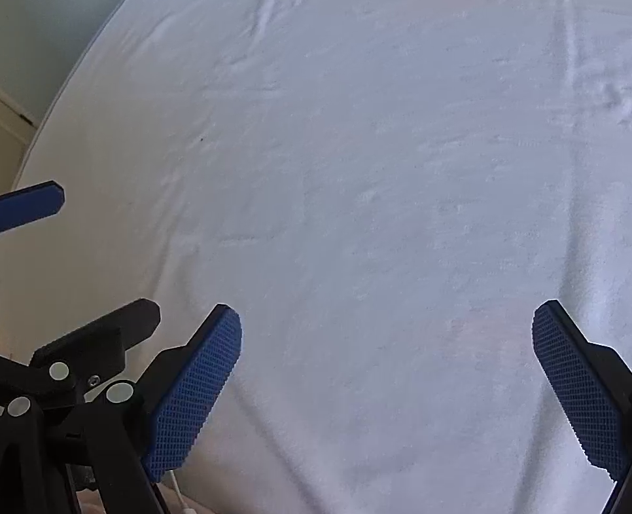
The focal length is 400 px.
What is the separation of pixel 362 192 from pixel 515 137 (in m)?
0.108

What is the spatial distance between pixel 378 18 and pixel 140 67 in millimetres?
297

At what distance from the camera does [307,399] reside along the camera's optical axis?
0.763ft

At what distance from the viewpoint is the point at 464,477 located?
7.35 inches

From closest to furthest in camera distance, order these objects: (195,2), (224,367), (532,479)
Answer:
1. (224,367)
2. (532,479)
3. (195,2)

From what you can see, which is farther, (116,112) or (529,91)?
(116,112)

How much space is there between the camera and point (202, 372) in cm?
9.5

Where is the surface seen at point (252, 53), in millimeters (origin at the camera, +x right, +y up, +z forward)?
(-66, 189, 343)

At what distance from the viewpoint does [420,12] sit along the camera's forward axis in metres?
0.287

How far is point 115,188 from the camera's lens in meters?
0.359

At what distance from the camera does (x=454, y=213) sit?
230mm

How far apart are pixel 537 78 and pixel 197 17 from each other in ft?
1.277

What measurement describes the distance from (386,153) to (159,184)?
0.664 feet

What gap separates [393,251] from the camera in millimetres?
238

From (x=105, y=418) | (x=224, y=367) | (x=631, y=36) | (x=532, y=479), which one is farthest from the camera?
(x=631, y=36)

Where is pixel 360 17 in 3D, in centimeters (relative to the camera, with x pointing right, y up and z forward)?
(3.3, 21.1, 30.8)

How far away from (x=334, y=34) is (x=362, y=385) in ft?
0.927

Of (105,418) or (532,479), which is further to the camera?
(532,479)

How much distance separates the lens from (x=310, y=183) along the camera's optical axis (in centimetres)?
27.4

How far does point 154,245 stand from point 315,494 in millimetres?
222

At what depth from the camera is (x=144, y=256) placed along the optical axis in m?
0.316

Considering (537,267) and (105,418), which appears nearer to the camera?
(105,418)

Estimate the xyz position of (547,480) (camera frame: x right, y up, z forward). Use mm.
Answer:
(118, -128, 168)
